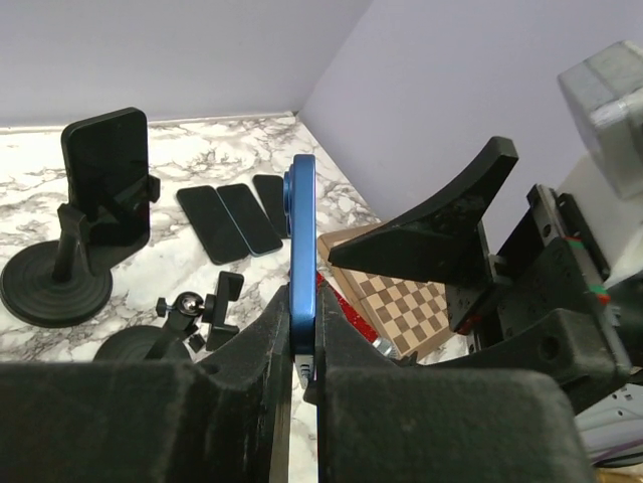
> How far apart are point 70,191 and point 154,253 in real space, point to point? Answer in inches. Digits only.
11.1
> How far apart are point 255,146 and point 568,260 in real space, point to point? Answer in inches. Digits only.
29.9
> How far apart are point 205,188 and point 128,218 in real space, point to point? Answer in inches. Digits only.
13.1
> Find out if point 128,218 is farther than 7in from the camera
yes
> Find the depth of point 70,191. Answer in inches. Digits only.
11.5
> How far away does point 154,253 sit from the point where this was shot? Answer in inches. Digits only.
22.2
